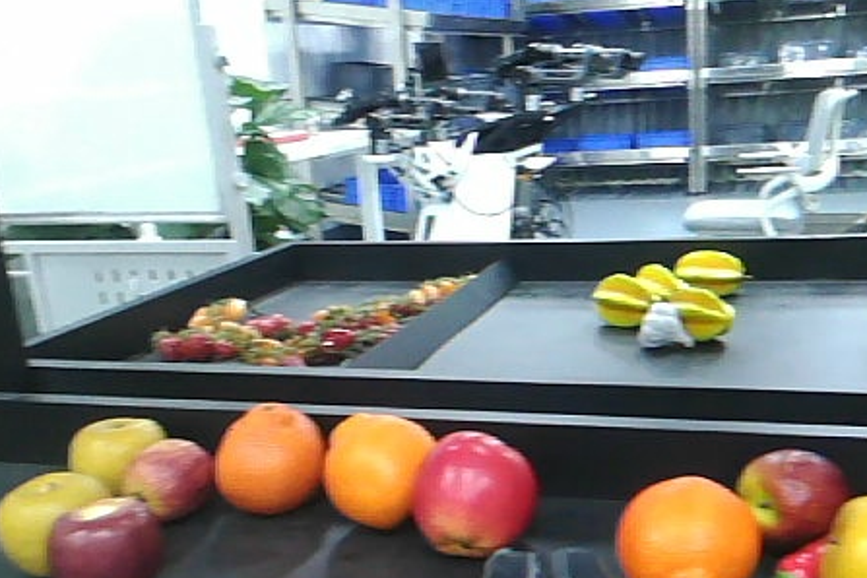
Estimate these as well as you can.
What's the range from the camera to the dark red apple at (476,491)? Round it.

71 centimeters

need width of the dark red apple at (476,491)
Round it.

9 centimeters

